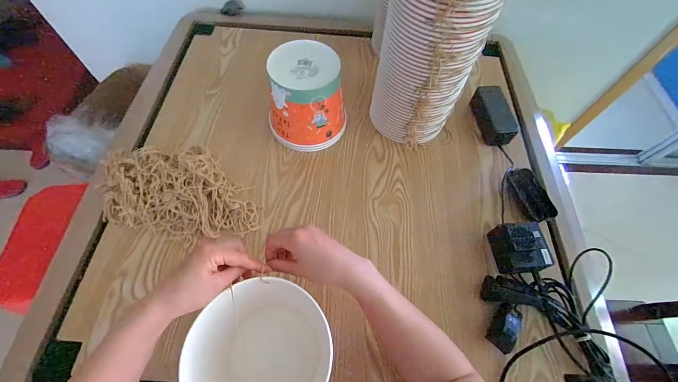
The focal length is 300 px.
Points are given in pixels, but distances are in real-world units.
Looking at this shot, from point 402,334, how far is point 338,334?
0.120 metres

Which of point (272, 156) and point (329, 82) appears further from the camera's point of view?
point (272, 156)

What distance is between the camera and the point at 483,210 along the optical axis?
567 mm

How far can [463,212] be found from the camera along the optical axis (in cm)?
56.6

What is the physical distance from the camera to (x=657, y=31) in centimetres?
93.1

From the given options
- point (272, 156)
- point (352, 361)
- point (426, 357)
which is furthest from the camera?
point (272, 156)

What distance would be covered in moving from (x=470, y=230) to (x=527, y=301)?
138 mm

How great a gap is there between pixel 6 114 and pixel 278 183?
1.036 metres

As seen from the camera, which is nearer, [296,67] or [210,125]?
[296,67]

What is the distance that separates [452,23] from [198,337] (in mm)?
509

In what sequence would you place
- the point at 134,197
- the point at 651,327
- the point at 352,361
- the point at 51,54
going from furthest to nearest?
1. the point at 51,54
2. the point at 651,327
3. the point at 134,197
4. the point at 352,361

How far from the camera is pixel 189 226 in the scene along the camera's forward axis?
20.18 inches

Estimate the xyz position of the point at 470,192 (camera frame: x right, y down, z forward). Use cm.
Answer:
(25.8, 0.3, 58.9)

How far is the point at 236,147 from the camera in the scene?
0.620m

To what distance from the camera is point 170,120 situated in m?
0.632

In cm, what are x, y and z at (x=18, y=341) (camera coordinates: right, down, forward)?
(-47.8, 22.5, 44.6)

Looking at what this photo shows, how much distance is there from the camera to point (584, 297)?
536 mm

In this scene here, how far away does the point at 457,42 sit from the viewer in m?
0.433

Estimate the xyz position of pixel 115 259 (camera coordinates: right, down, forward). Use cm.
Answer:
(-37.0, 11.2, 49.4)

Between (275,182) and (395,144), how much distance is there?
0.264 m

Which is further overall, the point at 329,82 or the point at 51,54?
the point at 51,54

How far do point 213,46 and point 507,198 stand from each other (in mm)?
770

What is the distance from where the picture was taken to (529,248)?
1.603 ft
